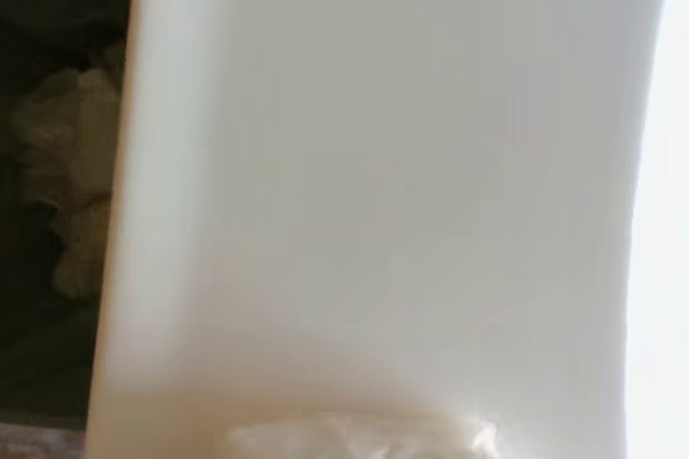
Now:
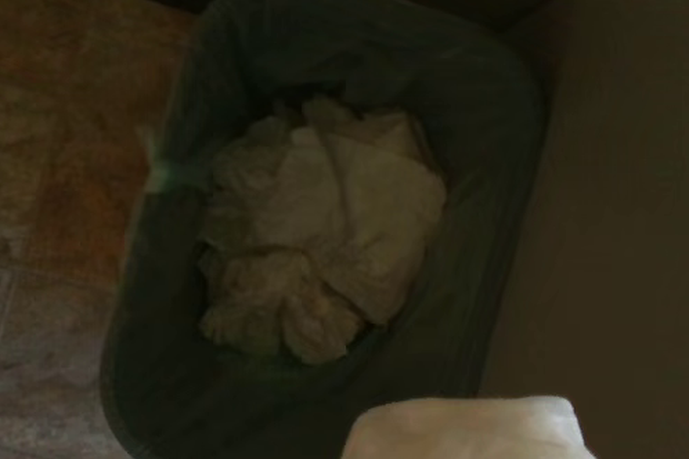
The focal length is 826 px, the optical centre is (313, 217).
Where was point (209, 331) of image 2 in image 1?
[61, 286]
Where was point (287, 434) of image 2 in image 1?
hidden
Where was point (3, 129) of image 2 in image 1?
out of view
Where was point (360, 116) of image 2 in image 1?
hidden
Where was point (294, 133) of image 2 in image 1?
[80, 78]
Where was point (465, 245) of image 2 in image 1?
hidden
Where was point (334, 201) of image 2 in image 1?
hidden
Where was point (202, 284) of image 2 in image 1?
[56, 244]
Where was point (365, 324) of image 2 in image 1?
hidden
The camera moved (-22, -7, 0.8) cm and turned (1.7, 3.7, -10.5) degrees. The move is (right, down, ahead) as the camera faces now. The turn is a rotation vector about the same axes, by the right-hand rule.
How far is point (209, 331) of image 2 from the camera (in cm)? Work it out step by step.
Match in image 1: (61, 286)
Lens distortion: small
Without the rotation = (61, 286) rotated by (-1.7, -3.7, 10.5) degrees = (-10, 259)
Parallax in x = -10 - 209 = -219 px
Pixels from centre = -10 - 313 = -323 px
Depth = (focal length * move right - pixels from centre * move ahead) / parallax = (826 * (-22) - (-323) * 0.8) / (-219) = (-18172 - (-258.4)) / (-219) = -17913.6 / (-219) = 81.8 cm
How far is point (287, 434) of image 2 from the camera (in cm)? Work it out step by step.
Match in image 1: hidden, so can't triangulate
Estimated depth ~ 68.0 cm
